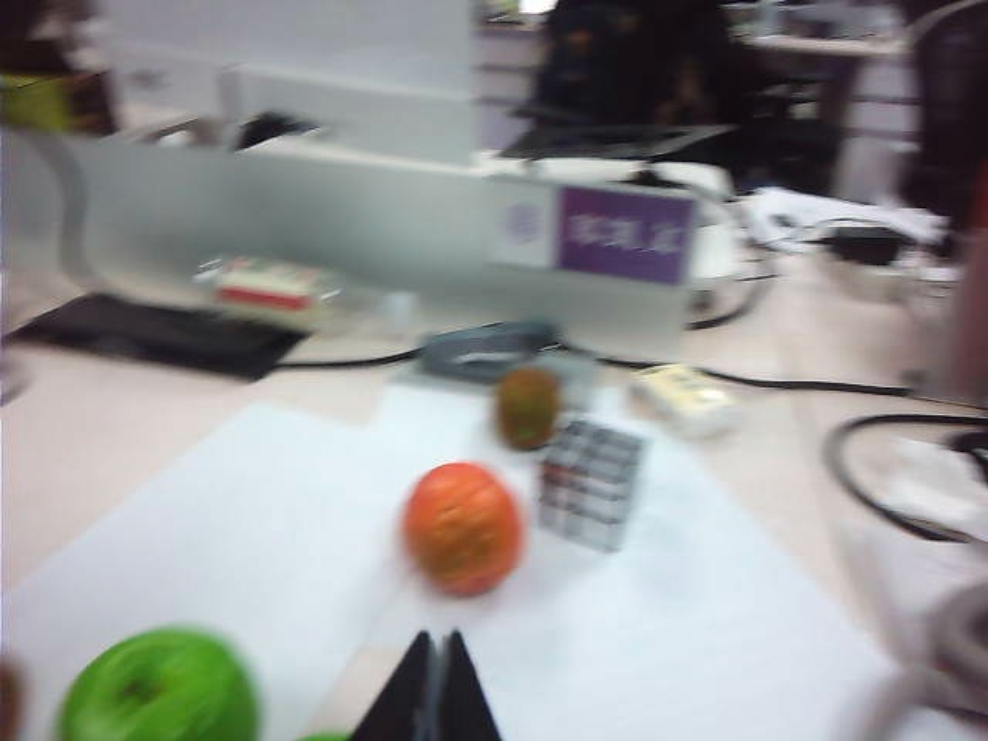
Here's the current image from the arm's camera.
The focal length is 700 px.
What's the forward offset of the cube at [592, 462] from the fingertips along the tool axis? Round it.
29 cm.
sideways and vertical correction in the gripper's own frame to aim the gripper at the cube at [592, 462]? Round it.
Right 6 cm / down 20 cm.
